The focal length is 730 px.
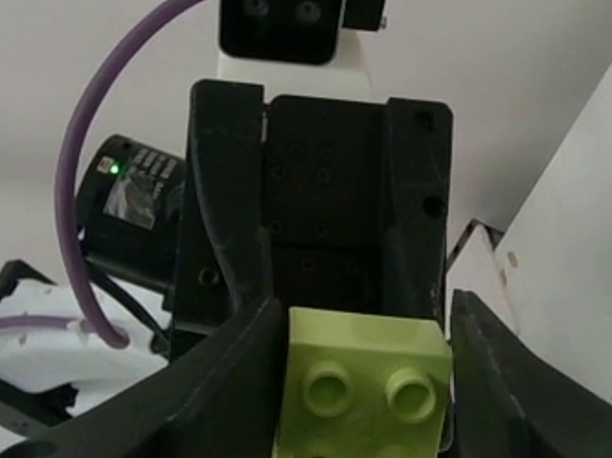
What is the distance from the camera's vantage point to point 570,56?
0.673 meters

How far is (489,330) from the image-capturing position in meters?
0.116

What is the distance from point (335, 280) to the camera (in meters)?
0.236

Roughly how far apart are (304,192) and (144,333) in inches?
8.03

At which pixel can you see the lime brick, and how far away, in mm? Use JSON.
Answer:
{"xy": [361, 431], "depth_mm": 136}

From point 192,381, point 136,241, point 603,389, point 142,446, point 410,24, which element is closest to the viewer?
point 142,446

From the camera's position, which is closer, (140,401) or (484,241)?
(140,401)

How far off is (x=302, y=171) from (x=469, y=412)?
0.482ft

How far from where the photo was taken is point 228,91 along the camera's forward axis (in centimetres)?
23.2

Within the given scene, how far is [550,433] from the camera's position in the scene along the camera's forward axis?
0.075 metres

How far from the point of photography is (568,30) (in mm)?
662

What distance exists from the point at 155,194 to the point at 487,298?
1.381 ft

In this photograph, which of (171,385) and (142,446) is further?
(171,385)

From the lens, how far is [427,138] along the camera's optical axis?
0.232m

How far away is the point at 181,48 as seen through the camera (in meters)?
0.685

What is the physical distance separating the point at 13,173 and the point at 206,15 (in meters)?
0.256

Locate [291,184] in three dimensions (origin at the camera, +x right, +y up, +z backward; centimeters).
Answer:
(-0.4, 1.5, -24.1)

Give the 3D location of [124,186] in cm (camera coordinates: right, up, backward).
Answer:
(-7.4, 1.8, -31.2)
